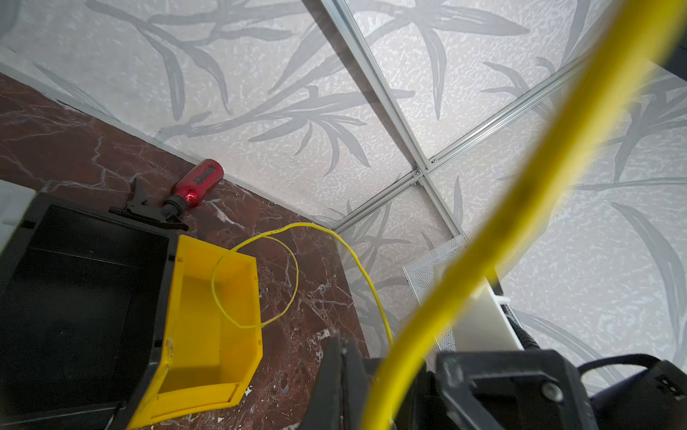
- point [529, 20] distance from lens (cm): 53
- Euclidean point [108, 146]–point [212, 82] (cm): 19
- farthest of point [212, 82] and point [334, 400]: point [212, 82]
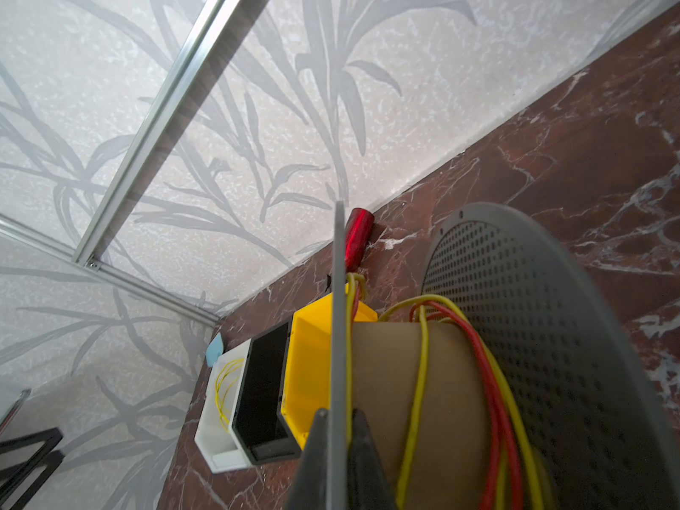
- point [12, 203] distance from lens (cm): 65
- Euclidean point [50, 91]–point [613, 54] (cm): 85
- farthest of point [62, 477] and point [50, 91]: point [62, 477]
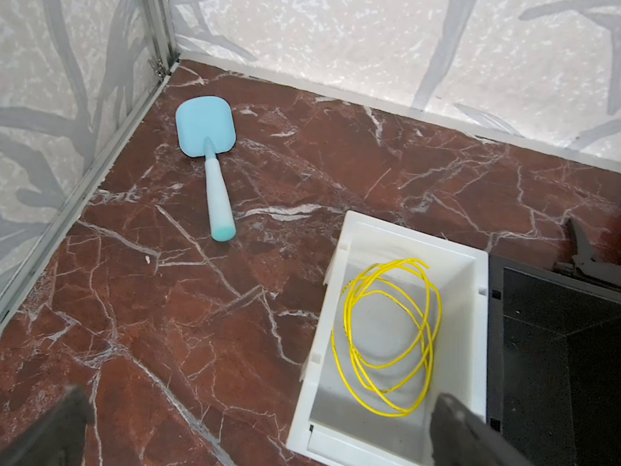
- point [408, 328] distance from lens (cm): 37
- Euclidean point [492, 214]–point [22, 388] (cm): 51
- farthest of point [492, 214] and point [452, 445]: point [492, 214]
